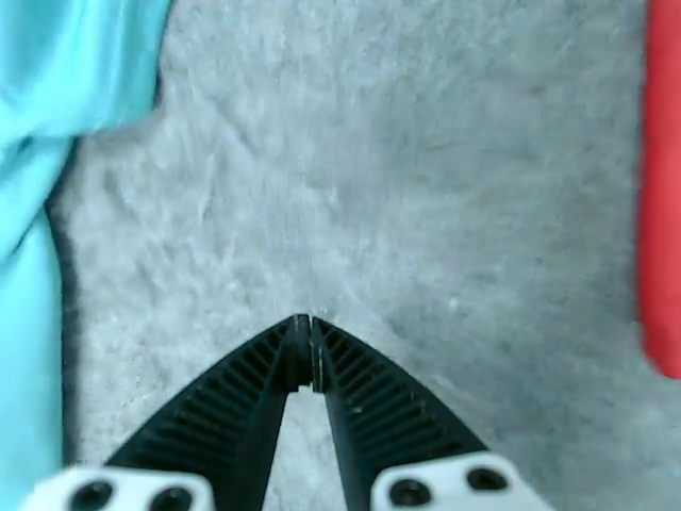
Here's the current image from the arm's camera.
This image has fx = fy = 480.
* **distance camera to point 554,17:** 6.4 in.
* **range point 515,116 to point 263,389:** 5.0 in.
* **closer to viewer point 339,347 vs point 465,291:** Point 339,347.
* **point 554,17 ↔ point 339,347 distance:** 5.2 in.
